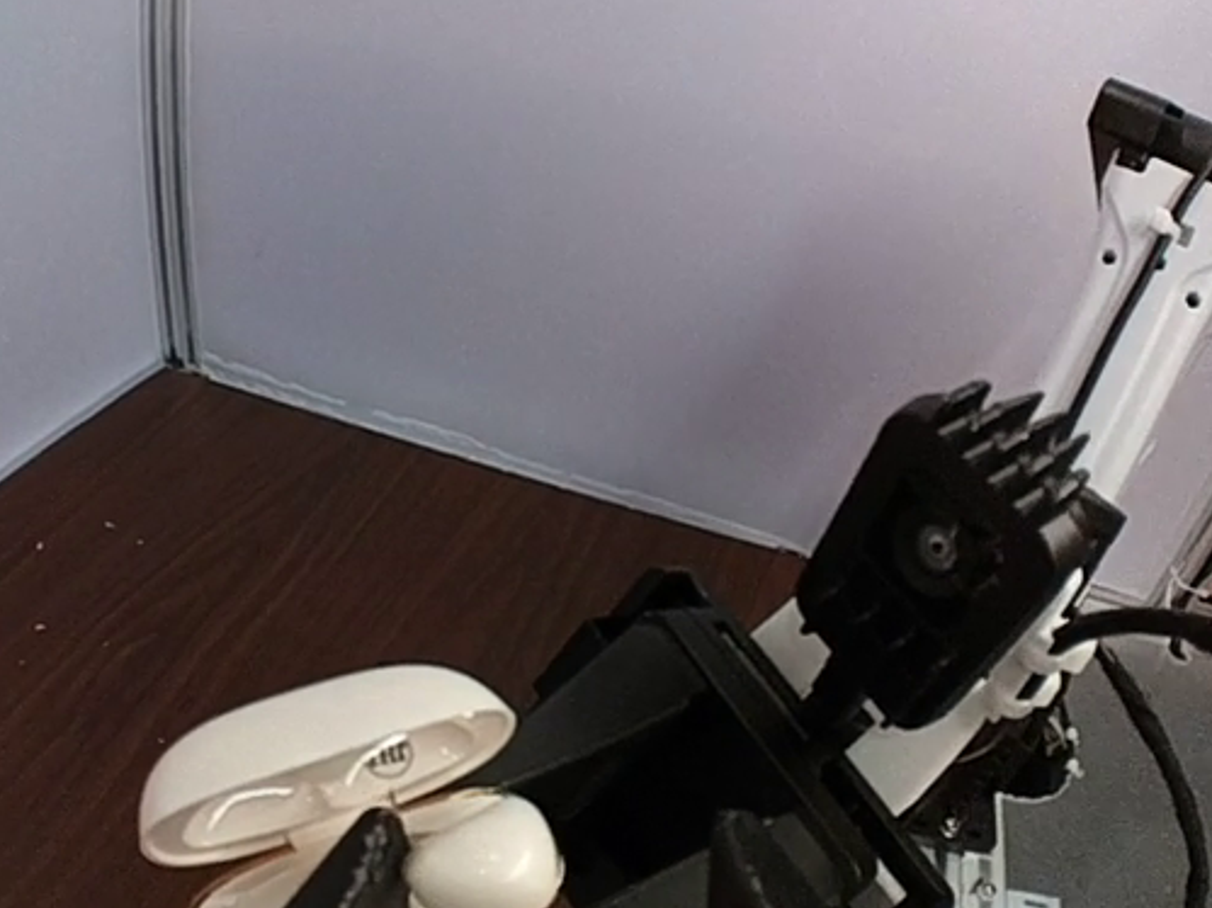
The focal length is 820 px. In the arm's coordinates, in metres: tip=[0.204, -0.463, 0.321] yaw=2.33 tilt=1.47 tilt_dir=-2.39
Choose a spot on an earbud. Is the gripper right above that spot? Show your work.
Earbud: at (491, 870)
Spot straight below the gripper: (555, 857)
Error right in the picture ≈ -0.008 m
Error up in the picture ≈ -0.004 m
Picture right, in the arm's axes = (cos(yaw), sin(yaw)) = (cos(2.33), sin(2.33)) = (-0.688, 0.725)
Picture up, in the arm's axes = (-sin(yaw), cos(yaw)) = (-0.725, -0.688)
Move = error right × picture right + error up × picture up = -0.008 × (-0.688, 0.725) + (-0.004) × (-0.725, -0.688) = (0.008, -0.003) m
Target = tip + move = (0.204, -0.463) + (0.008, -0.003) = (0.212, -0.466) m
Length of the move = √(0.008² + (-0.003)²) = 0.009 m
Lined up (within 0.02 m)? 0.009 < 0.02, so yes
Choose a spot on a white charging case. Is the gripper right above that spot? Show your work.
White charging case: at (270, 780)
Spot straight below the gripper: (555, 857)
Error right in the picture ≈ -0.035 m
Error up in the picture ≈ 0.002 m
Picture right, in the arm's axes = (cos(yaw), sin(yaw)) = (cos(2.33), sin(2.33)) = (-0.688, 0.725)
Picture up, in the arm's axes = (-sin(yaw), cos(yaw)) = (-0.725, -0.688)
Move = error right × picture right + error up × picture up = -0.035 × (-0.688, 0.725) + 0.002 × (-0.725, -0.688) = (0.023, -0.027) m
Target = tip + move = (0.204, -0.463) + (0.023, -0.027) = (0.227, -0.490) m
Length of the move = √(0.023² + (-0.027)²) = 0.035 m
Lined up (within 0.02 m)? 0.035 ≥ 0.02, so no
